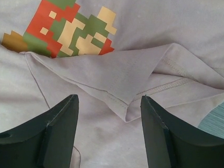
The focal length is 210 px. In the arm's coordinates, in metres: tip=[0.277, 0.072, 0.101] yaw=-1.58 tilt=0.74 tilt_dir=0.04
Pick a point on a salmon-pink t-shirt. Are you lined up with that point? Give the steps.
Salmon-pink t-shirt: pixel (180, 12)
Going straight down, the gripper lands at: (112, 83)
Offset right in the image ≈ 0.069 m
Offset up in the image ≈ 0.074 m
Image right, in the arm's axes = (cos(yaw), sin(yaw)) = (cos(-1.58), sin(-1.58)) = (-0.009, -1.000)
Image up, in the arm's axes = (-sin(yaw), cos(yaw)) = (1.000, -0.009)
Move = offset right × image right + offset up × image up = 0.069 × (-0.009, -1.000) + 0.074 × (1.000, -0.009) = (0.073, -0.070) m
New position = tip + move = (0.277, 0.072) + (0.073, -0.070) = (0.350, 0.002) m
Length of the move = √(0.073² + (-0.070)²) = 0.101 m
Lined up (within 0.02 m)? 0.101 ≥ 0.02, so no
